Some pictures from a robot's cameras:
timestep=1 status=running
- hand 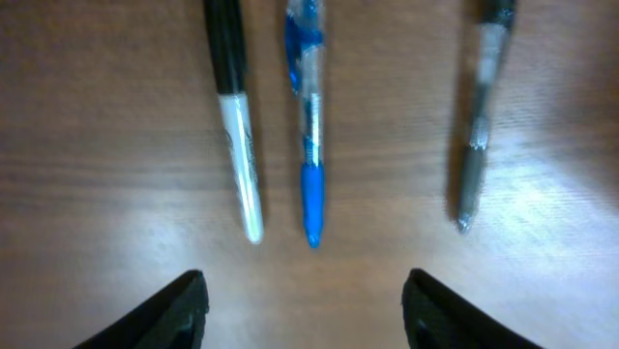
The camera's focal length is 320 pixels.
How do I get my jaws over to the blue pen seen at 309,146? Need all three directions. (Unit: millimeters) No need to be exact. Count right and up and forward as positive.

(0, 18, 72)

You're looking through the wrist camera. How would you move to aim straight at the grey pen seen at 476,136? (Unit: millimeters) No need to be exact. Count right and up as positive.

(82, 22)

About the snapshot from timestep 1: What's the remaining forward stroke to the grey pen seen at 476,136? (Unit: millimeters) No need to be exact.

75

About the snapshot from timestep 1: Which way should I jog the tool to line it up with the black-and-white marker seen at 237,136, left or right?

left

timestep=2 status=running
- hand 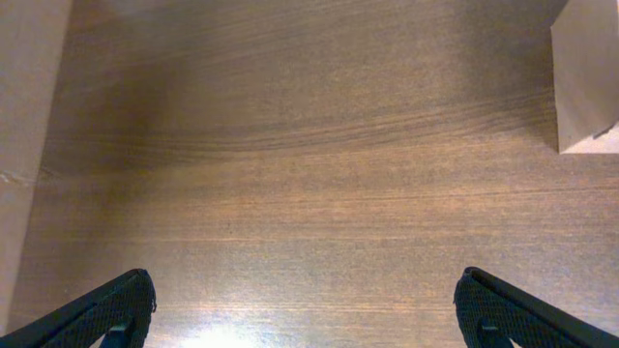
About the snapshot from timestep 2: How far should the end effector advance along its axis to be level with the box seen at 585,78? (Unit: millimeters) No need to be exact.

181

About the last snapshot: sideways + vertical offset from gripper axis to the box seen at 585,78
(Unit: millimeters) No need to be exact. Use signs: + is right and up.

(215, 33)

